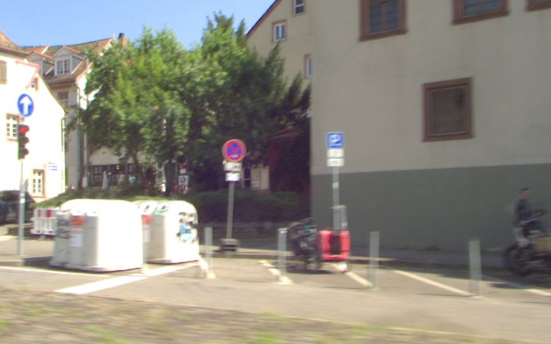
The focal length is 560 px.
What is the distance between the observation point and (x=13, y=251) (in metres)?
14.2

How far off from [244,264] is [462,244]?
6753mm

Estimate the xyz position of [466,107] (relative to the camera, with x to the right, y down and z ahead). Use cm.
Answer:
(558, -181, 1741)

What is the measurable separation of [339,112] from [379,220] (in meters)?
3.71

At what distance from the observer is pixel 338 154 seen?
15476 mm

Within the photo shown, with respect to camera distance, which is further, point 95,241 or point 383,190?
point 383,190

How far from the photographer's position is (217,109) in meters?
20.3

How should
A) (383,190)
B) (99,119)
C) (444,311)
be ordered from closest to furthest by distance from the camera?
(444,311) < (383,190) < (99,119)

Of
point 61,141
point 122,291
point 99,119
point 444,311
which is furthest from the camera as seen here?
point 61,141

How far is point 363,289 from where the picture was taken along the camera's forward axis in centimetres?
1067

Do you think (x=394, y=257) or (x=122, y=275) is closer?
(x=122, y=275)

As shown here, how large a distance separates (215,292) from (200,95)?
10.8 metres

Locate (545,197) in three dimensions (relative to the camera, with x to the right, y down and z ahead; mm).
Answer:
(7269, 690, 16146)

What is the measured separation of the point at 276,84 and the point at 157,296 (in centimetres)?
1421

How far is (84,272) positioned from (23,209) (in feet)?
44.2

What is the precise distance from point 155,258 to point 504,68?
36.5 ft

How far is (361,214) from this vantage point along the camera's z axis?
18.5m

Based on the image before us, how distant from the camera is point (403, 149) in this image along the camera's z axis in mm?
18061

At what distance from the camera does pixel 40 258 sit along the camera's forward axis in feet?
41.7

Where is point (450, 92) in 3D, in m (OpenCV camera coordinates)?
(5.18, -2.26, 17.65)

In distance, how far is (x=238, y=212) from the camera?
19537mm

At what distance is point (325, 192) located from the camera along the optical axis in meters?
19.1

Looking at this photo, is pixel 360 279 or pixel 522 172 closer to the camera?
pixel 360 279
